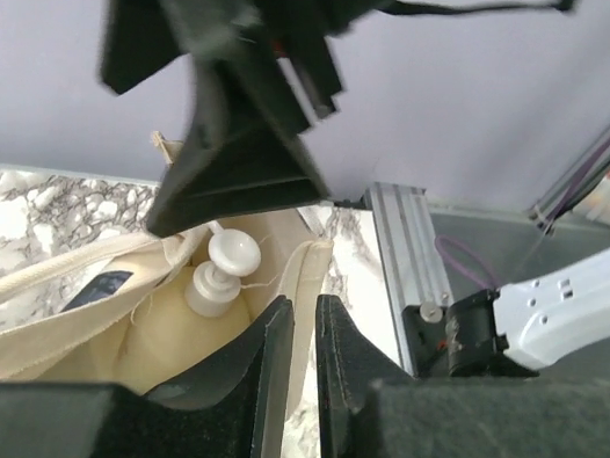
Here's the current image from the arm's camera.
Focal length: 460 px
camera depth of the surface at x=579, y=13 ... 48 centimeters
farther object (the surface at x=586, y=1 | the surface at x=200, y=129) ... the surface at x=586, y=1
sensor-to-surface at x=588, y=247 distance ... 71 centimeters
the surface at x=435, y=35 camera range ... 50 centimeters
